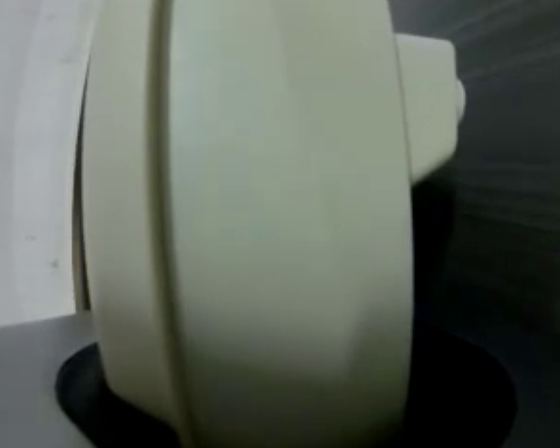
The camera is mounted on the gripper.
Q: I'd like the distance from the camera to pixel (65, 99). In feet, please. Just the number.
A: 13.0
Q: I'd like the distance from the camera to pixel (40, 131). In feet, please. Just the number.
A: 11.7
Q: I'd like the distance from the camera to pixel (53, 106). In feet, please. Just the number.
A: 12.2
